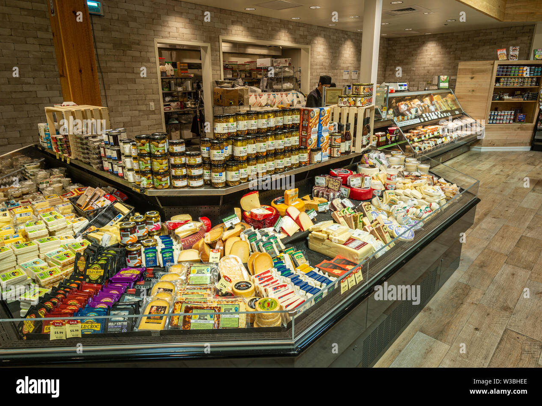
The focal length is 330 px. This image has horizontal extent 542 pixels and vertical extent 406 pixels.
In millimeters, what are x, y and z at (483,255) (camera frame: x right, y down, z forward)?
(2548, 629, 3964)

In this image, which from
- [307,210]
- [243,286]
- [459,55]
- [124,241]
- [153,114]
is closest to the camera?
[243,286]

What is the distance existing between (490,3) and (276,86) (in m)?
5.61

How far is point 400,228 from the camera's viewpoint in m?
2.70

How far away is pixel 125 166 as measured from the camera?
255 cm

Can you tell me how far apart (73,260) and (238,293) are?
1.21 metres

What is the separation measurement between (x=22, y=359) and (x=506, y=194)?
7019 mm

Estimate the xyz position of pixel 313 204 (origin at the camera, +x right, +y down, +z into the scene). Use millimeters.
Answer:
(392, 16, 3040)

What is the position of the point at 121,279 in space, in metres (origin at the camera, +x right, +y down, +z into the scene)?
(-0.92, 0.47, 2.02)

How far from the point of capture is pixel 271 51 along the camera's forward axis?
1027 cm

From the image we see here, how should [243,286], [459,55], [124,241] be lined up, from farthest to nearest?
[459,55]
[124,241]
[243,286]

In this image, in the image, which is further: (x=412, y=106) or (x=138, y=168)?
(x=412, y=106)

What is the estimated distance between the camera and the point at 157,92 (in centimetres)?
694

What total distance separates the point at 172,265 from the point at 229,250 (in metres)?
0.39

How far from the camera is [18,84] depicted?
540cm

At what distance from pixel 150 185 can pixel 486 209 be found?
5.24 m

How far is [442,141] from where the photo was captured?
735 centimetres

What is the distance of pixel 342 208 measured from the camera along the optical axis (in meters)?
3.04

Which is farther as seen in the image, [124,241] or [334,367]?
[124,241]

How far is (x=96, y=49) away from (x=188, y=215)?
198 inches

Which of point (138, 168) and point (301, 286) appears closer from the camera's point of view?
point (301, 286)

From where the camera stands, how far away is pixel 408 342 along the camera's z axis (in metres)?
2.66

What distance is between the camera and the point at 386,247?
226 cm
